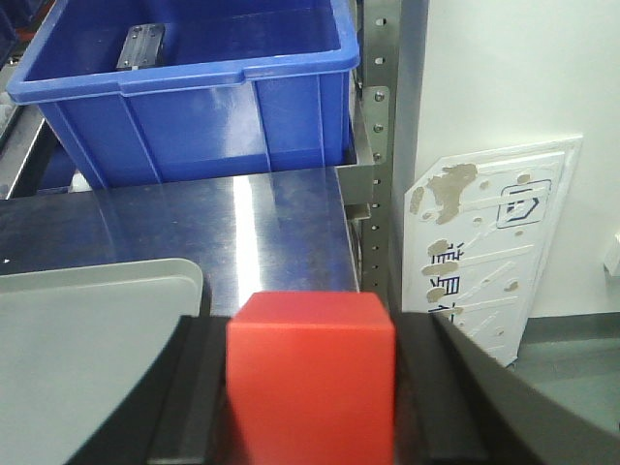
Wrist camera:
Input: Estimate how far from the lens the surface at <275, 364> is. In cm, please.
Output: 9.2 cm
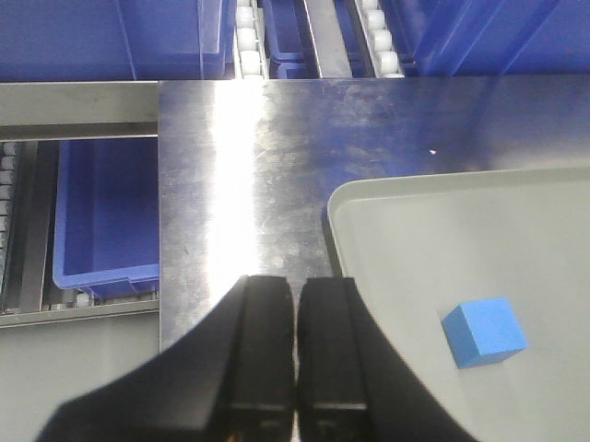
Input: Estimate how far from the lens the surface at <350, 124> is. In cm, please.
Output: 44.9 cm
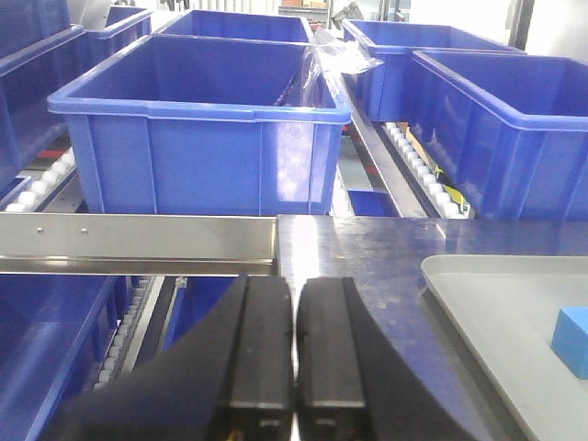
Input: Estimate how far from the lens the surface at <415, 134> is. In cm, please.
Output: 93.6 cm
